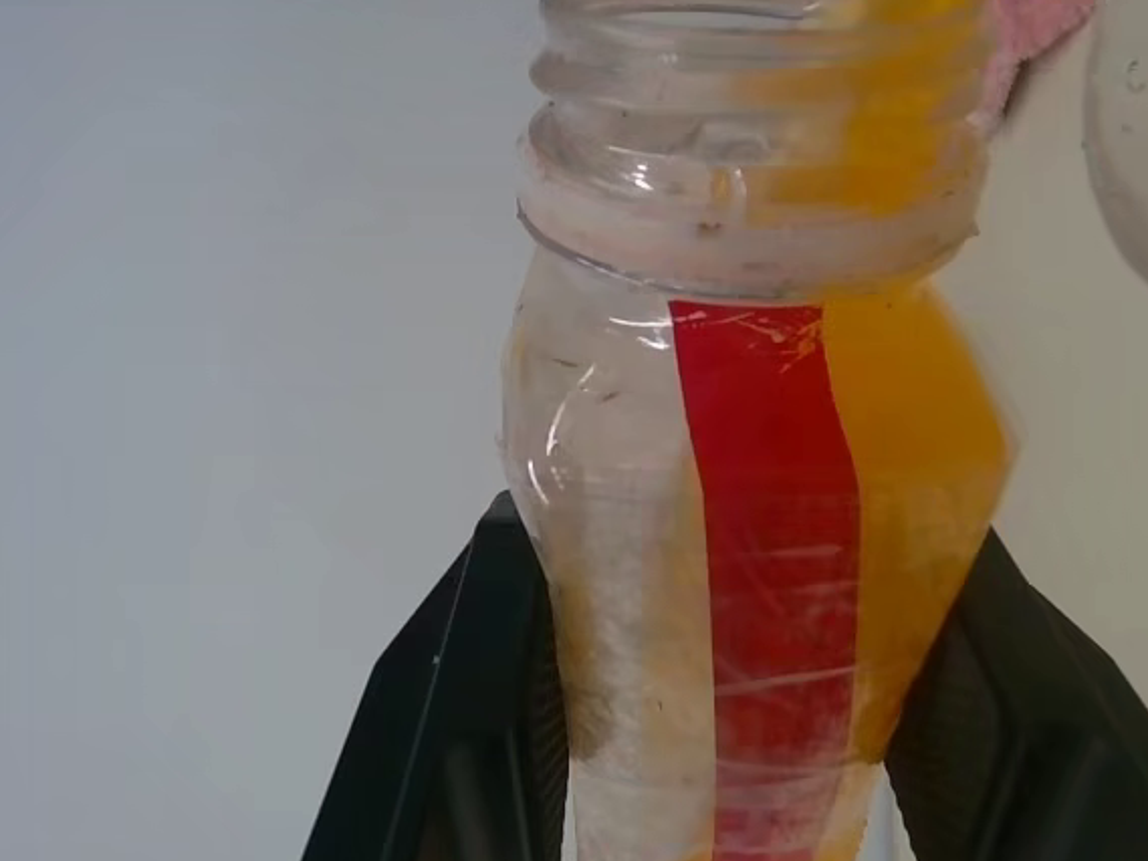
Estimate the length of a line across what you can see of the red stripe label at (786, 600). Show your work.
Real span ≈ 1.1 cm
Edges: (711, 605), (856, 597)
Apparent span = √((856 - 711)² + (605 - 597)²) = 145 px
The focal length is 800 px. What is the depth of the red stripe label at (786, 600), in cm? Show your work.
Distance from the camera = focal length · real span / apparent span = 800 · 1.1 / 145 = 6.1 cm
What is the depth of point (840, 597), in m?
0.06
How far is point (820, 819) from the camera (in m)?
0.08
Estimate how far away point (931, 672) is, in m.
0.07
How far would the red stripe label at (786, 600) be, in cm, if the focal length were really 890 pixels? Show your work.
Distance from the camera = focal length · real span / apparent span = 890 · 1.1 / 145 = 6.8 cm
